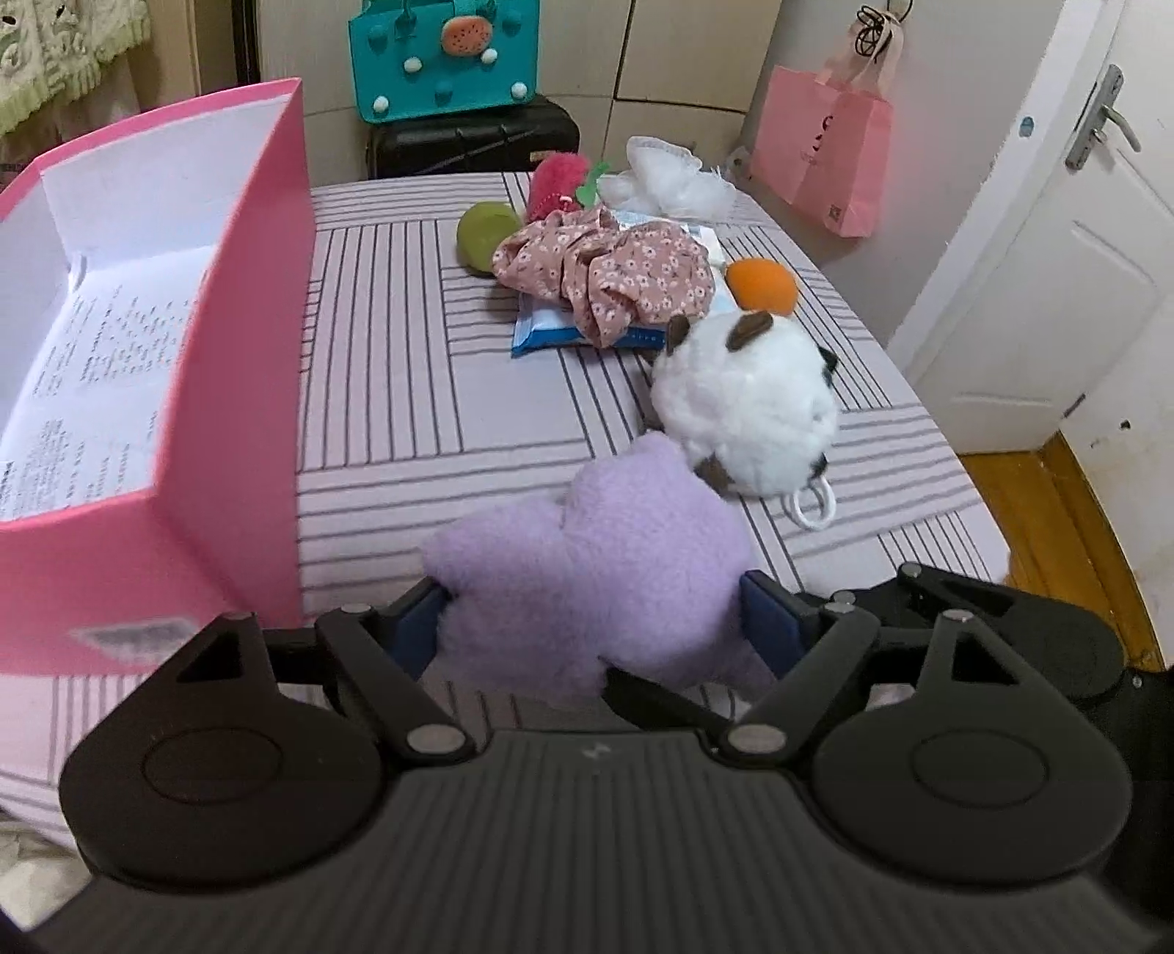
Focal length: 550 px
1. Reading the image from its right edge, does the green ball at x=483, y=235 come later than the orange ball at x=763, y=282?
Yes
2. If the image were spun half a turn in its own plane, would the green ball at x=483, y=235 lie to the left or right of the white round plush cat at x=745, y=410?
Right
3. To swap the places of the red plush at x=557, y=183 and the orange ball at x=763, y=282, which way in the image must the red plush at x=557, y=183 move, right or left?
Right
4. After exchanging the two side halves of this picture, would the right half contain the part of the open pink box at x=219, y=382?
Yes
